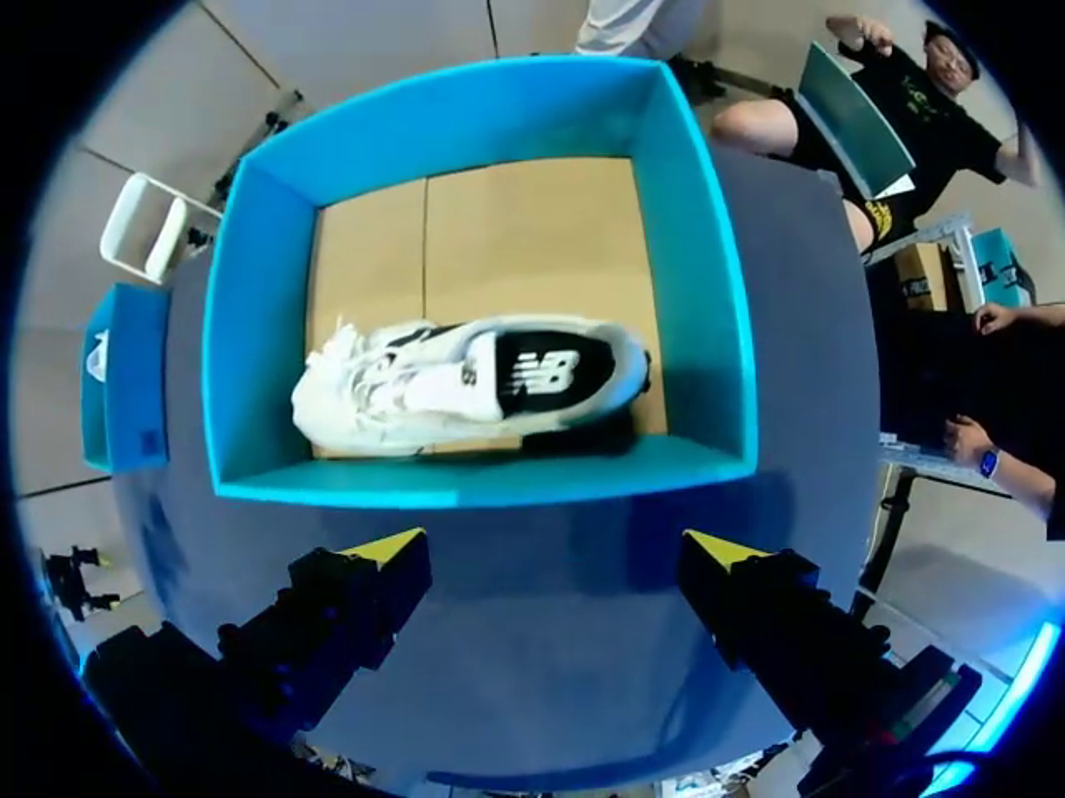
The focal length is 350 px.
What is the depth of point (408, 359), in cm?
20.6
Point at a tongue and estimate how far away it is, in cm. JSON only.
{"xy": [460, 389], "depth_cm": 19.7}
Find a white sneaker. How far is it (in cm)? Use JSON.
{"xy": [401, 389], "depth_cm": 20.7}
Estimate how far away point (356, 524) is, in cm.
30.9
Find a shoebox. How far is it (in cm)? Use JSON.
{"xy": [523, 233], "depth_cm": 29.4}
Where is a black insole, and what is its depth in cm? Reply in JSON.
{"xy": [549, 369], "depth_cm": 25.3}
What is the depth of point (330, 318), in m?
0.29
